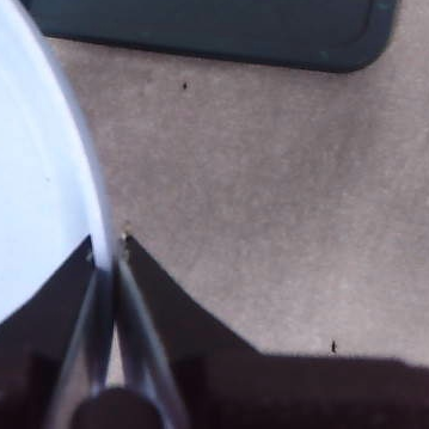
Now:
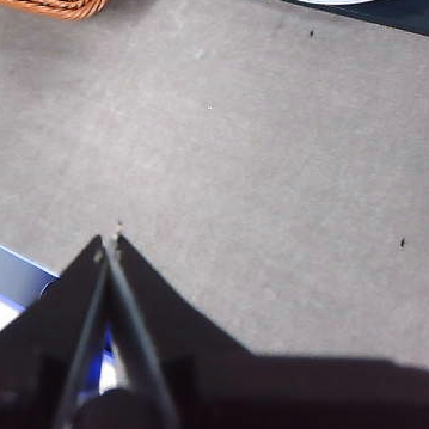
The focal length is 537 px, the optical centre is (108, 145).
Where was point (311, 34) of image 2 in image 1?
[184, 86]
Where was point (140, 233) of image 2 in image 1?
hidden
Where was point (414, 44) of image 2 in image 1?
[304, 84]
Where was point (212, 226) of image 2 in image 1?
hidden
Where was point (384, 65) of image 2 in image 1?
[273, 113]
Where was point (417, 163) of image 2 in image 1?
[331, 235]
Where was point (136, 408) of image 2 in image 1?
on the gripper
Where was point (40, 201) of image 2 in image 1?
out of view
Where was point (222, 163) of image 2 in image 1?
hidden
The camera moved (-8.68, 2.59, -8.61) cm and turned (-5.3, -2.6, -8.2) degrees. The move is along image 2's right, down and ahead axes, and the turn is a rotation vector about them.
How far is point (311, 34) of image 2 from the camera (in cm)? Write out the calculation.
Same point in image 1: (184, 86)
Lens distortion: small
Without the rotation = (184, 86) rotated by (5.3, 2.6, 8.2) degrees = (222, 48)
Disparity in x = 222 - 311 = -89 px
Pixels from centre = 222 - 108 = 114 px
Depth = (focal length * move right - pixels from centre * move ahead) / disparity = (537 * (-8.68) - 114 * (-8.61)) / (-89) = (-4661.16 - (-981.54)) / (-89) = -3679.62 / (-89) = 41.3 cm
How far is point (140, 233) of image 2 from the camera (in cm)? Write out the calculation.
Same point in image 1: hidden, so can't triangulate
Depth ~ 42.4 cm
